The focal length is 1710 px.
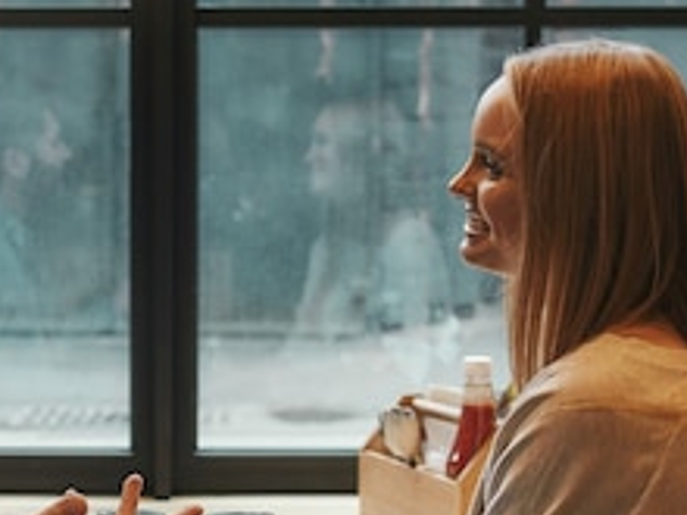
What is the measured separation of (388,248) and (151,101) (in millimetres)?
456

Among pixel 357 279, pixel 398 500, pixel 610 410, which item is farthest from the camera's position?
pixel 357 279

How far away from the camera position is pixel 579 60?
1507mm

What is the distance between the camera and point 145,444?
8.93 ft

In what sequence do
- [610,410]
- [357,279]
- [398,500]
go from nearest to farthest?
[610,410] → [398,500] → [357,279]

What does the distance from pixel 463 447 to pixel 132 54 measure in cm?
89

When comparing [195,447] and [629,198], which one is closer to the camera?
[629,198]

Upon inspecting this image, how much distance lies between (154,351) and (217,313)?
13 cm

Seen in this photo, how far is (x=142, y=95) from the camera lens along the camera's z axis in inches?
107

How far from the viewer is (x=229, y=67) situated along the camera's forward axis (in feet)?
9.05

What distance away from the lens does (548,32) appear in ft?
9.23

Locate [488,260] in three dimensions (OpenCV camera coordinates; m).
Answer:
(0.14, 0.00, 1.66)

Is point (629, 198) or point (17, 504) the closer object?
point (629, 198)

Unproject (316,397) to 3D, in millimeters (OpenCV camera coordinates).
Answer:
(-44, 229, 2812)

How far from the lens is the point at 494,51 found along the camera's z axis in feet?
9.25

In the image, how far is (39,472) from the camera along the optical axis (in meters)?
2.71

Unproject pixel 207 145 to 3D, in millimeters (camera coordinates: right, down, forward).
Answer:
(-219, -182, 2764)

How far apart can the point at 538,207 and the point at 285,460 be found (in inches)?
51.7

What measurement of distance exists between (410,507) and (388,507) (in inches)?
2.5

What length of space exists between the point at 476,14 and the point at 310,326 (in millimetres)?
568

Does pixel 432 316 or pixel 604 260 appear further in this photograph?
pixel 432 316

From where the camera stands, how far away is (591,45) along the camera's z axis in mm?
1537

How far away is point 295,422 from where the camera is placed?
9.18 feet
